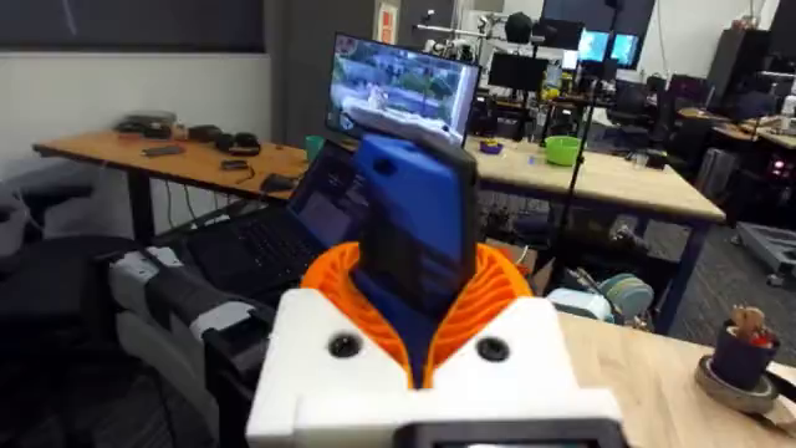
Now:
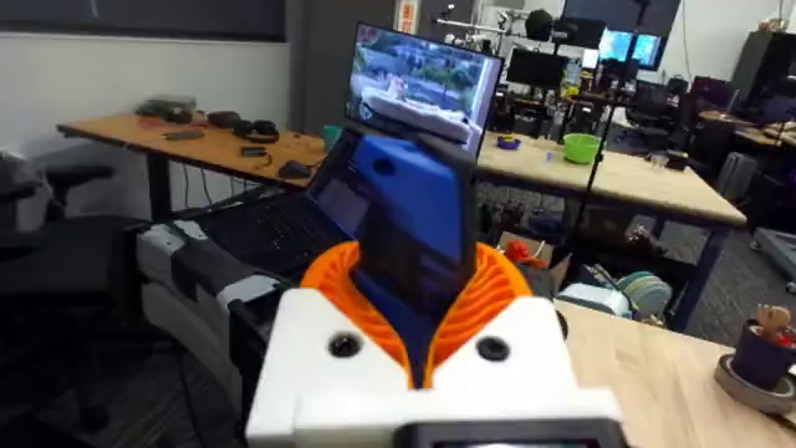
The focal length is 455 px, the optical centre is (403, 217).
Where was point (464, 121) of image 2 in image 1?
[444, 128]
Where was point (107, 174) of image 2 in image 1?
[86, 194]
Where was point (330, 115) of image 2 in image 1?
[311, 126]
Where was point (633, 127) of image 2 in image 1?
[614, 126]
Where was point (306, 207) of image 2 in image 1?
[288, 221]
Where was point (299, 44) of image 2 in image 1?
[279, 55]
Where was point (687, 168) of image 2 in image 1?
[666, 166]
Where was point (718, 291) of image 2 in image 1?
[702, 287]
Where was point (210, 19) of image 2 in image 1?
[188, 32]
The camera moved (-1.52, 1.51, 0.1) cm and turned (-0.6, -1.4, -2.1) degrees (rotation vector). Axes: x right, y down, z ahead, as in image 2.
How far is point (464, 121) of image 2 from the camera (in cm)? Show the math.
Match in image 1: (444, 128)
Lens distortion: small
With the camera's turn undone = (444, 128) rotated by (0.6, 1.4, 2.1) degrees = (459, 125)
Disparity in x = 459 - 464 = -5 px, too small to triangulate
Depth ≈ 143.6 cm
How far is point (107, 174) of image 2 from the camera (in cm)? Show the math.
Match in image 1: (86, 194)
Lens distortion: small
With the camera's turn undone = (86, 194) rotated by (0.6, 1.4, 2.1) degrees = (103, 178)
Disparity in x = 103 - 107 = -4 px, too small to triangulate
Depth ≈ 175.7 cm
